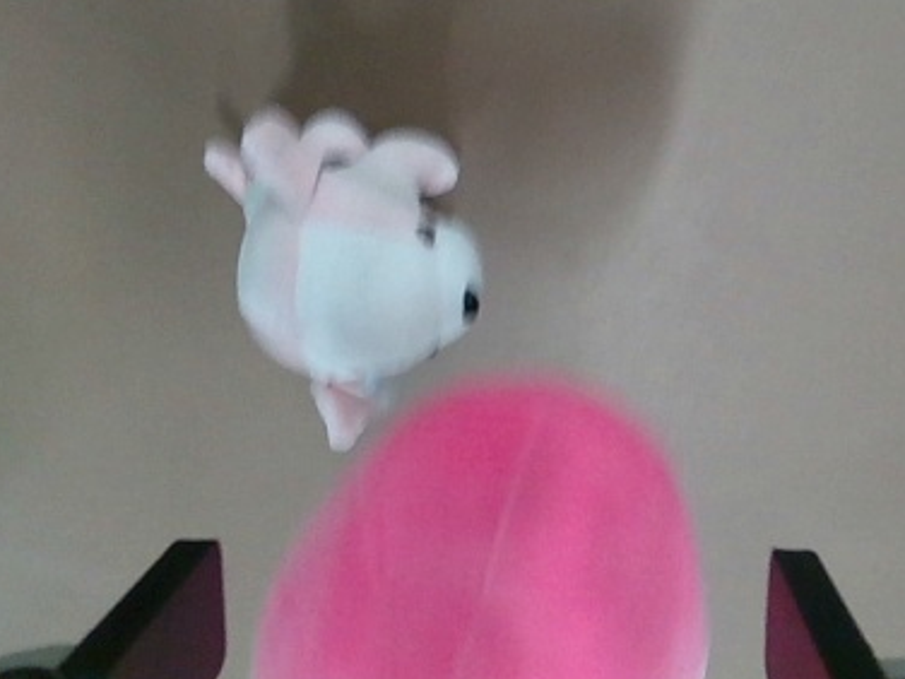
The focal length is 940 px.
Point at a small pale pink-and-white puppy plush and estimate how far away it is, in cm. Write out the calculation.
Position in the image: (352, 275)
Opposite edges: (238, 296), (475, 238)
Size in the image = sqrt((475 - 238)**2 + (296 - 238)**2) = 244 px
Actual size ~ 12.2 cm
Depth = focal length * actual size / size in the image = 940 * 12.2 / 244 = 47.0 cm
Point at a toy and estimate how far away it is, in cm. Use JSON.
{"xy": [489, 632], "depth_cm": 22.5}
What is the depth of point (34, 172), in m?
0.57
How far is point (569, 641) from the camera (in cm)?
22.8
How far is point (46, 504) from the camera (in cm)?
70.4
